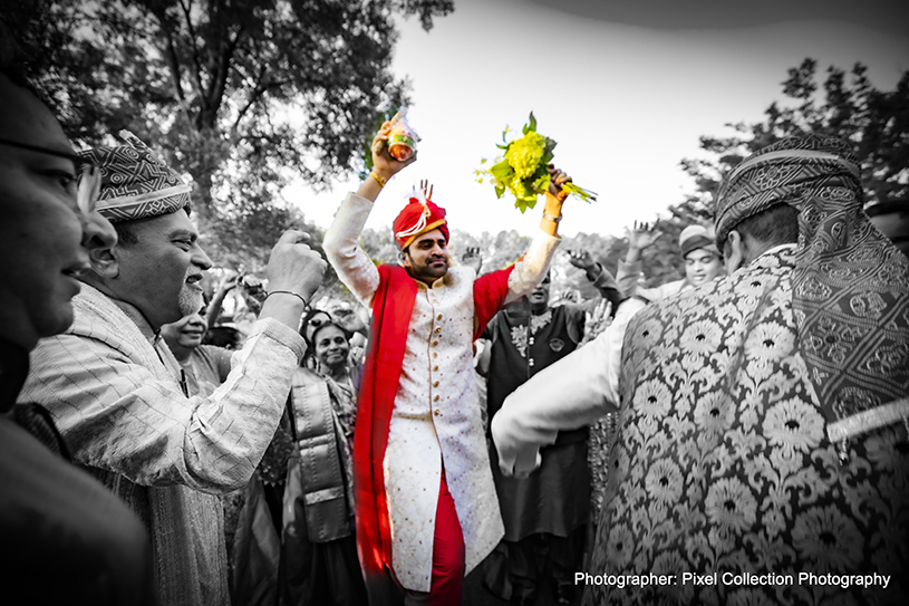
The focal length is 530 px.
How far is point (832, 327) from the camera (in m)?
0.805
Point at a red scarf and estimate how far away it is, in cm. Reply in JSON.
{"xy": [385, 394], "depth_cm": 157.9}
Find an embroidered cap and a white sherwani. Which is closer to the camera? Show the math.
Embroidered cap: pixel (783, 178), depth ~ 95.0 cm
White sherwani: pixel (434, 402), depth ~ 158.9 cm
Depths: 95.0 < 158.9
Closer to the camera: embroidered cap
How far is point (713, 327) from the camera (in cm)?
91.7
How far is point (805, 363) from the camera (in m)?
0.813
